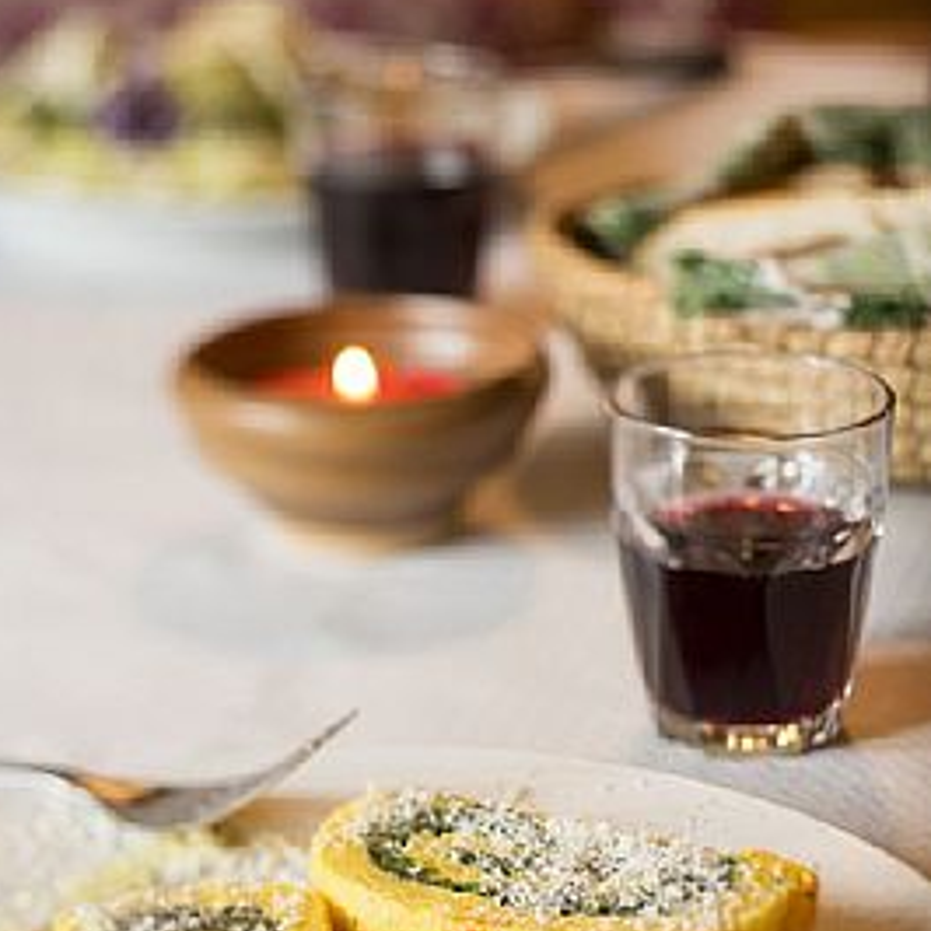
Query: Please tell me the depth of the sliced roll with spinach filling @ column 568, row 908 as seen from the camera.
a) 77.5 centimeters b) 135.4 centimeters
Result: a) 77.5 centimeters
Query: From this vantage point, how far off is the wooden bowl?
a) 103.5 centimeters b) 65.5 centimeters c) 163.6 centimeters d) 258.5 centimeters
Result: a) 103.5 centimeters
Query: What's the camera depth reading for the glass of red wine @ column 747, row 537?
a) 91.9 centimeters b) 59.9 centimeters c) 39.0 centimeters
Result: a) 91.9 centimeters
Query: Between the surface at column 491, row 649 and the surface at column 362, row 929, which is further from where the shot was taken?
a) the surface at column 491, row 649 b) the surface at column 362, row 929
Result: a) the surface at column 491, row 649
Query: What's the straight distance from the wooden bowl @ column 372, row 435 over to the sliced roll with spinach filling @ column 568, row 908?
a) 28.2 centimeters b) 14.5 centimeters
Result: a) 28.2 centimeters
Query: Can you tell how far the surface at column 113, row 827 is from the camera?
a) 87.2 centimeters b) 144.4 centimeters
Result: a) 87.2 centimeters
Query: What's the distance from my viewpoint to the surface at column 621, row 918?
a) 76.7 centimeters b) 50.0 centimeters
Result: a) 76.7 centimeters
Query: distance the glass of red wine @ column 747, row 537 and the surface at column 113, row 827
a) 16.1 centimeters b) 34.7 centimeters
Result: a) 16.1 centimeters
